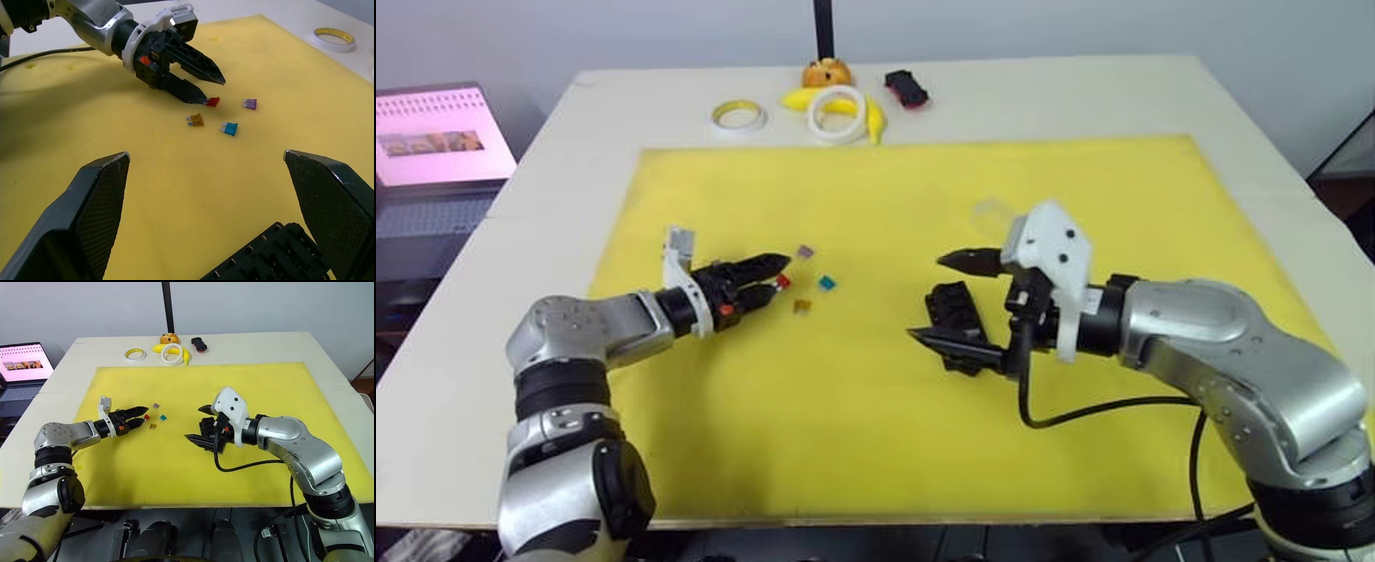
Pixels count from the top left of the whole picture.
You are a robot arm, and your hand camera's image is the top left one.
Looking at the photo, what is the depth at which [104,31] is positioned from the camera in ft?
0.895

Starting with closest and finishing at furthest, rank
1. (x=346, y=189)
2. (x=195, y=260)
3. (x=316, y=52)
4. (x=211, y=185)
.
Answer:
(x=346, y=189) < (x=195, y=260) < (x=211, y=185) < (x=316, y=52)

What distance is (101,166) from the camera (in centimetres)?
7.6

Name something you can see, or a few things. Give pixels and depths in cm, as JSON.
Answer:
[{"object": "fuse box", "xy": [269, 257], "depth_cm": 15.2}]

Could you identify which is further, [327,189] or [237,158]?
[237,158]

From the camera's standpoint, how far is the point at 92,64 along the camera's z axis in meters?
0.349

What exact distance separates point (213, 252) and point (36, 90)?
296 mm

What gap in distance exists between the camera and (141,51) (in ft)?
0.893

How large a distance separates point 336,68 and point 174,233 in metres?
0.394

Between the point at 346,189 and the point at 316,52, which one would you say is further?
the point at 316,52

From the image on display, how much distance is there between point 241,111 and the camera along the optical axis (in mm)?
293

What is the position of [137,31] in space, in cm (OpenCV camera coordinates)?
(-5.7, -12.6, 26.7)

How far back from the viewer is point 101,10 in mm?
274

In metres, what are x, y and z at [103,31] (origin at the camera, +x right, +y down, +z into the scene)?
(-0.100, -0.129, 0.273)

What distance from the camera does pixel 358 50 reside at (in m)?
0.482

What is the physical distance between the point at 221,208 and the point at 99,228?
14.5cm

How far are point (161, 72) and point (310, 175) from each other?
0.234 meters

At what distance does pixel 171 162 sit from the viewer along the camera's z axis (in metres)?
0.231
